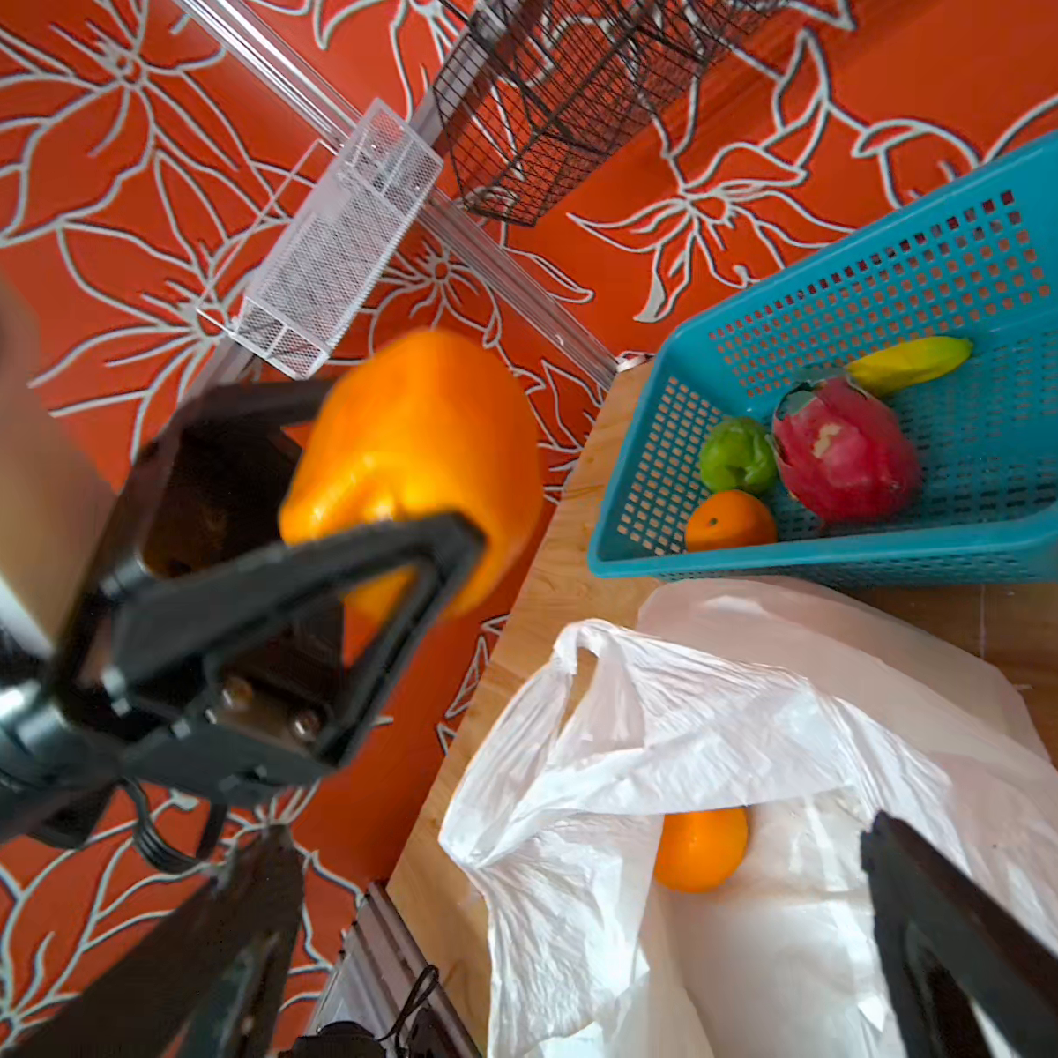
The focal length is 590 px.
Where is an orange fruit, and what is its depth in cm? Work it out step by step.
Pixel: (731, 519)
Opposite edges: (686, 524), (770, 514)
Span in pixels = sqrt((770 - 686)**2 + (524 - 514)**2) = 85 px
Real span ~ 6.8 cm
Depth = focal length * real span / span in pixels = 590 * 6.8 / 85 = 47.2 cm
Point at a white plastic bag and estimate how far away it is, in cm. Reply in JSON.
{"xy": [772, 699], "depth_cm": 23.4}
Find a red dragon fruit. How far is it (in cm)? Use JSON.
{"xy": [848, 465], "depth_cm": 37.7}
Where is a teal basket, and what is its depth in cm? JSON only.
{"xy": [995, 262], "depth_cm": 40.4}
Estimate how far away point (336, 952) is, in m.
0.70
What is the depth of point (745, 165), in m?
0.57
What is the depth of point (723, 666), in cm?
24.8
